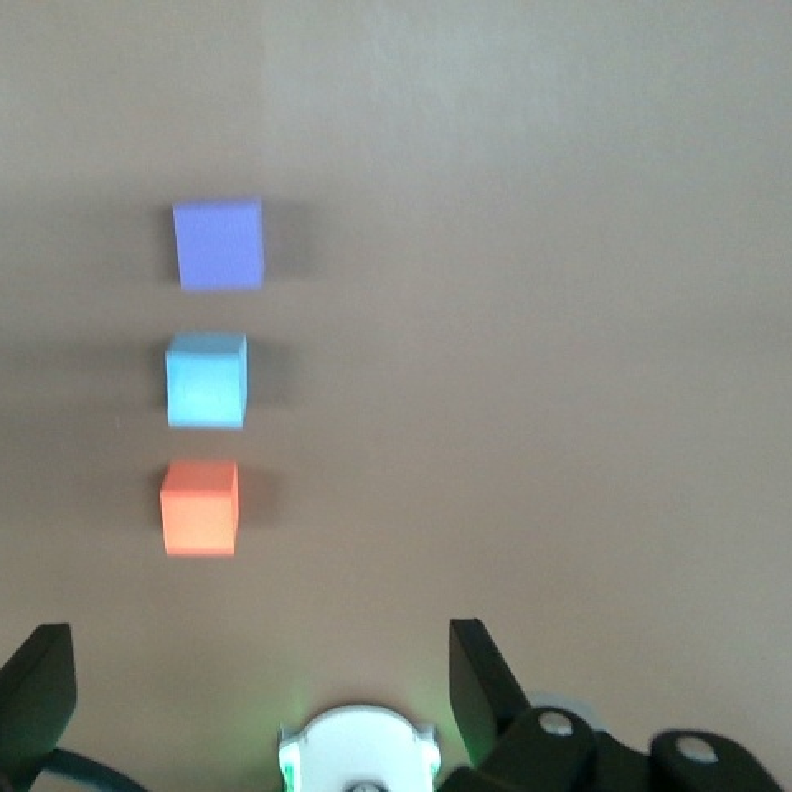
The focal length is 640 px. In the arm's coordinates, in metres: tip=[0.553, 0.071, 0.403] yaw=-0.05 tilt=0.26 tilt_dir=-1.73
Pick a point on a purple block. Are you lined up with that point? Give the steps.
Purple block: at (216, 245)
Spot straight below the gripper: (300, 291)
Gap right in the picture ~ -0.060 m
Gap up in the picture ~ 0.048 m
Picture right, in the arm's axes = (cos(yaw), sin(yaw)) = (cos(-0.05), sin(-0.05)) = (0.999, -0.050)
Picture up, in the arm's axes = (-sin(yaw), cos(yaw)) = (0.050, 0.999)
Move = gap right * picture right + gap up * picture up = -0.060 * (0.999, -0.050) + 0.048 * (0.050, 0.999) = (-0.058, 0.051) m
Goal = tip + move = (0.553, 0.071) + (-0.058, 0.051) = (0.495, 0.122) m
Length of the move = sqrt((-0.058)**2 + 0.051**2) = 0.077 m
Lined up (within 0.02 m)? 0.077 >= 0.02, so no
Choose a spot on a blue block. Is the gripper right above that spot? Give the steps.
Blue block: at (207, 377)
Spot straight below the gripper: (300, 291)
Gap right in the picture ~ -0.072 m
Gap up in the picture ~ -0.053 m
Picture right, in the arm's axes = (cos(yaw), sin(yaw)) = (cos(-0.05), sin(-0.05)) = (0.999, -0.050)
Picture up, in the arm's axes = (-sin(yaw), cos(yaw)) = (0.050, 0.999)
Move = gap right * picture right + gap up * picture up = -0.072 * (0.999, -0.050) + (-0.053) * (0.050, 0.999) = (-0.075, -0.049) m
Goal = tip + move = (0.553, 0.071) + (-0.075, -0.049) = (0.478, 0.022) m
Length of the move = sqrt((-0.075)**2 + (-0.049)**2) = 0.090 m
Lined up (within 0.02 m)? 0.090 >= 0.02, so no
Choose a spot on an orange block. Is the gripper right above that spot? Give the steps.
Orange block: at (200, 507)
Spot straight below the gripper: (300, 291)
Gap right in the picture ~ -0.087 m
Gap up in the picture ~ -0.177 m
Picture right, in the arm's axes = (cos(yaw), sin(yaw)) = (cos(-0.05), sin(-0.05)) = (0.999, -0.050)
Picture up, in the arm's axes = (-sin(yaw), cos(yaw)) = (0.050, 0.999)
Move = gap right * picture right + gap up * picture up = -0.087 * (0.999, -0.050) + (-0.177) * (0.050, 0.999) = (-0.096, -0.172) m
Goal = tip + move = (0.553, 0.071) + (-0.096, -0.172) = (0.457, -0.101) m
Length of the move = sqrt((-0.096)**2 + (-0.172)**2) = 0.197 m
Lined up (within 0.02 m)? 0.197 >= 0.02, so no
